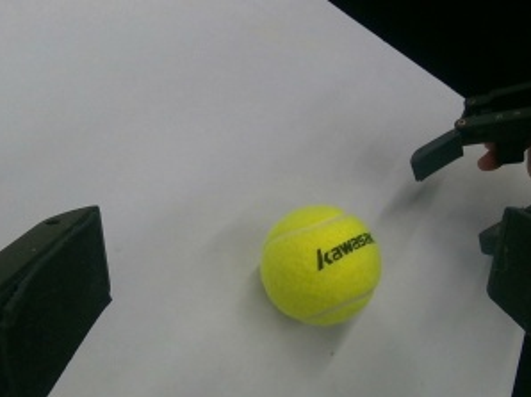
| the tennis ball at (321, 267) breadth | 6.1 cm |
